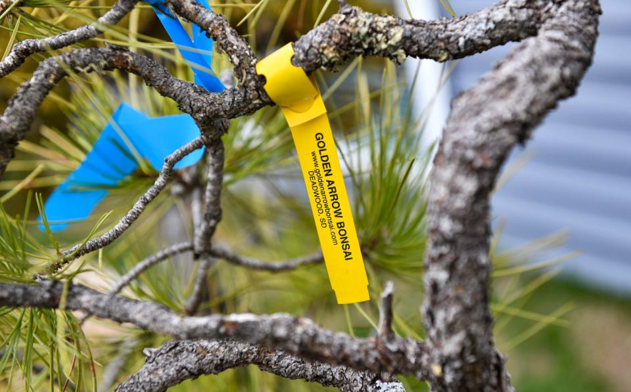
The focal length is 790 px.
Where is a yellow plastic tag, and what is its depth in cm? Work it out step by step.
Pixel: (319, 171)
Edge pixels: (282, 47), (359, 301)
Apparent span = √((359 − 282)² + (301 − 47)²) = 265 px
Real span ≈ 12.0 cm
Depth = focal length × real span / apparent span = 790 × 12.0 / 265 = 35.8 cm
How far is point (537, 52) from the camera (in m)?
0.290
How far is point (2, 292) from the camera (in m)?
0.307
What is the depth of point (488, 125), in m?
0.281
